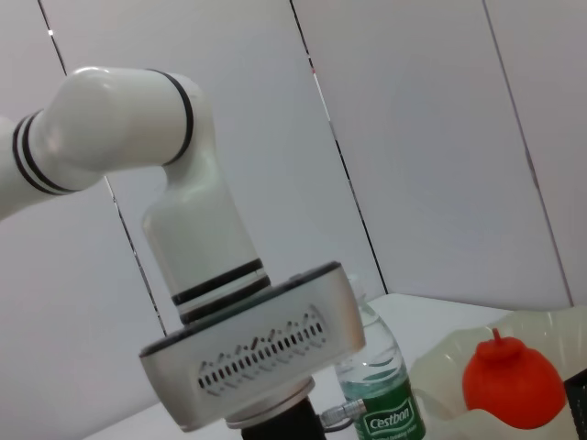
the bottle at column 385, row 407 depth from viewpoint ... 0.47 metres.
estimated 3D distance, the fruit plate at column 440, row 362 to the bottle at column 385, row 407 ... 0.13 metres.
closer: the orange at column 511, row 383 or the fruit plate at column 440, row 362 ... The orange.
